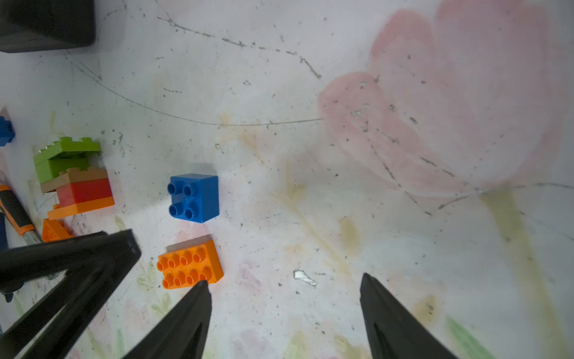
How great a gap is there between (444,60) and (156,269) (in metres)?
0.283

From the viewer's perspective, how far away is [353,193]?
0.127 metres

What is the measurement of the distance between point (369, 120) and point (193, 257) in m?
0.164

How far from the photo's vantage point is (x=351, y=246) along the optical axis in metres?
0.131

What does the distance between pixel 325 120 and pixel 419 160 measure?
5.7 cm

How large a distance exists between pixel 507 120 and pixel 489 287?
81 mm

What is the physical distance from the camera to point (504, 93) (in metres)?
0.095

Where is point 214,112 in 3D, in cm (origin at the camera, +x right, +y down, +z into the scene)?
(-5.5, -4.7, 15.9)

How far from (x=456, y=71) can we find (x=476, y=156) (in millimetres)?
41

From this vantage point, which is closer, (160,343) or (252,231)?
(160,343)

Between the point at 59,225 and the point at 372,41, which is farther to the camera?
the point at 59,225

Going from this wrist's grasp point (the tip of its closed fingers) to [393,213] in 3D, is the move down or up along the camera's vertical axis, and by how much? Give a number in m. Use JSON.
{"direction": "up", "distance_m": 0.030}

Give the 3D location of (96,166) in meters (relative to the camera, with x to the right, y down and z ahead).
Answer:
(-0.214, -0.009, 0.228)

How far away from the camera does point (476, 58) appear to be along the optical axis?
9.8 cm

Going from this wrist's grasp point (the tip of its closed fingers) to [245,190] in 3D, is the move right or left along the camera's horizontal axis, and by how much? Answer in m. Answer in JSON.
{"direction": "left", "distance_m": 0.031}

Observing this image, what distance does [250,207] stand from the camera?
157 millimetres

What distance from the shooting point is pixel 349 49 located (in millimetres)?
118

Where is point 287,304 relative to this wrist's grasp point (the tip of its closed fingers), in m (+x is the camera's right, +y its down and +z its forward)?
(0.002, 0.042, 0.060)

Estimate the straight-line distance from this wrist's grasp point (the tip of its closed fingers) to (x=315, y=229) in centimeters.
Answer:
5.1

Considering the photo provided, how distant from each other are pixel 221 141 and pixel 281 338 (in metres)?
0.155

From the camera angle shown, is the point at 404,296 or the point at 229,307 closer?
the point at 404,296

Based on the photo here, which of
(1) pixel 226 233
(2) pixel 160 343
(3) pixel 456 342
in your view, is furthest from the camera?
(1) pixel 226 233

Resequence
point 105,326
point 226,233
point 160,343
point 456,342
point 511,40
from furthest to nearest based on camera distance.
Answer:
point 105,326 > point 226,233 > point 456,342 > point 511,40 > point 160,343

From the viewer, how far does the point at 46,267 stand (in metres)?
0.083

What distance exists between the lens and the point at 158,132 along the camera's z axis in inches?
7.31

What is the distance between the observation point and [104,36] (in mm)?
197

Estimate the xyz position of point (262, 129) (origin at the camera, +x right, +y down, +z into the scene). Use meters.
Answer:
(-0.016, -0.031, 0.145)
